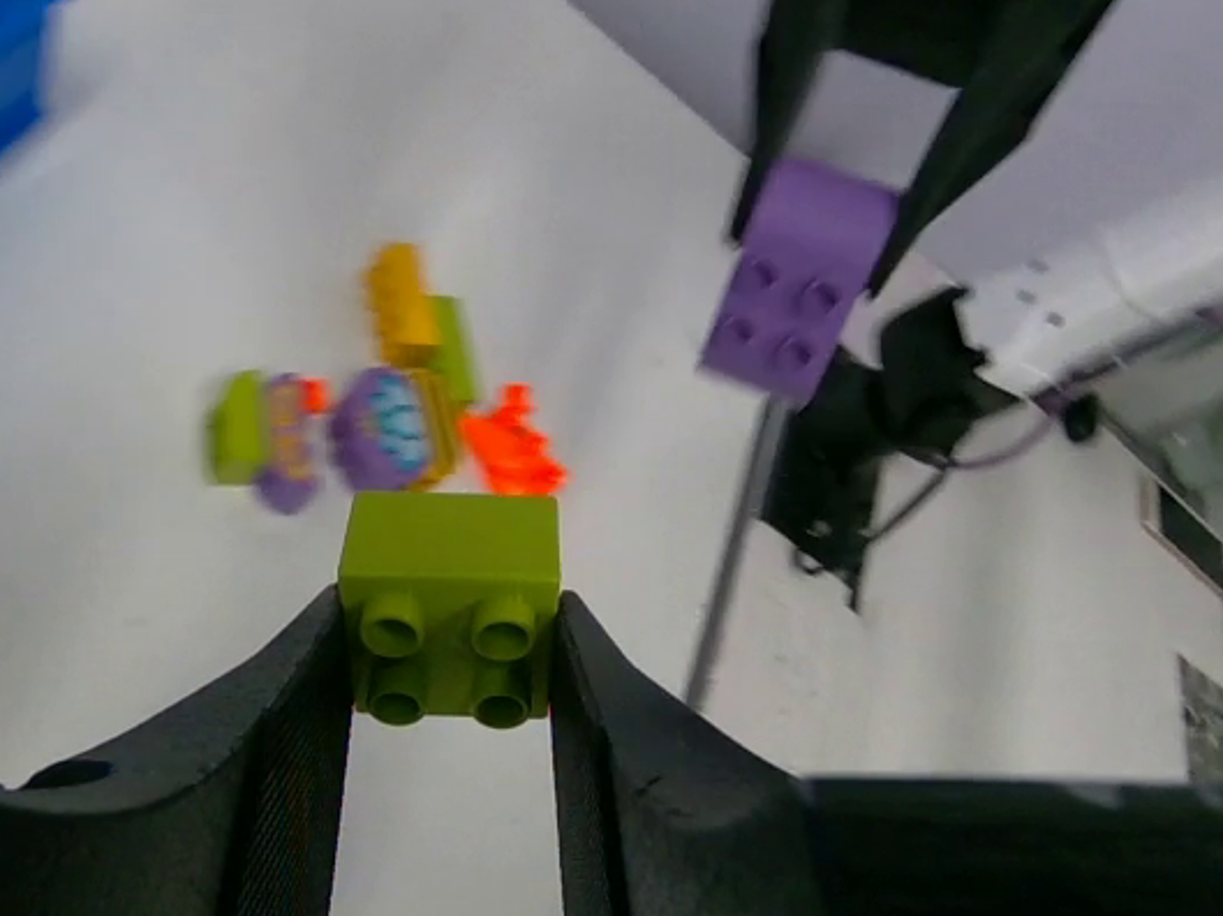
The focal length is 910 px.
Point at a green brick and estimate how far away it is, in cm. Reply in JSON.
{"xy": [449, 574], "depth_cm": 12.6}
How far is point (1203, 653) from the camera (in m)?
0.864
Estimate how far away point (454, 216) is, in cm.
57.3
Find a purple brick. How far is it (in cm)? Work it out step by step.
Position in the image: (824, 220)
Opposite edges: (761, 386), (839, 173)
Size in pixels = √((839 − 761)² + (386 − 173)²) = 227 px
True size ≈ 5.6 cm
Depth = focal length × true size ÷ size in pixels = 910 × 5.6 ÷ 227 = 22.4 cm
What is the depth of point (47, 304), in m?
0.421
